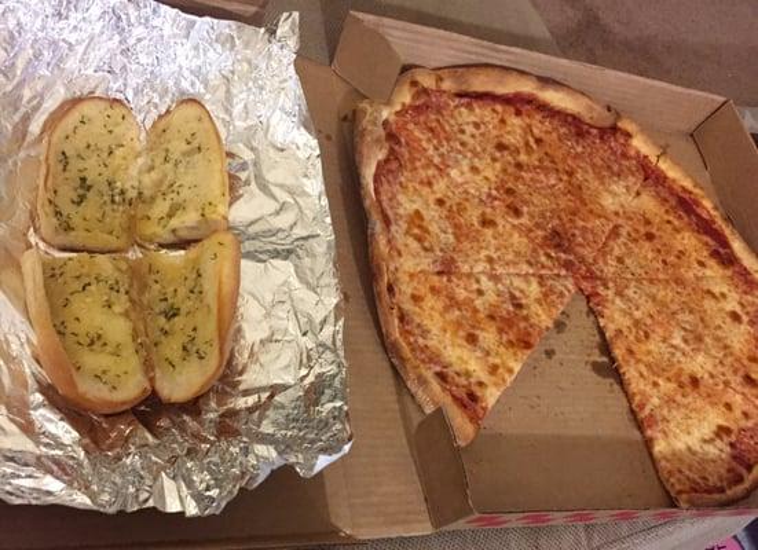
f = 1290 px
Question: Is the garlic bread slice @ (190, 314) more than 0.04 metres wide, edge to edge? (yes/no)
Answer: Yes.

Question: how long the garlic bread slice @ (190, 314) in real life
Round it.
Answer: 0.12 metres.

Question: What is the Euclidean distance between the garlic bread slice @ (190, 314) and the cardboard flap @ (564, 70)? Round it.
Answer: 0.54 metres.

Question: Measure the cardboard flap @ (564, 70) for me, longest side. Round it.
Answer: 0.37 metres.

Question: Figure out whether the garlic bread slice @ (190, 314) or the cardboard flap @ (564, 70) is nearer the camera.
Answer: The garlic bread slice.

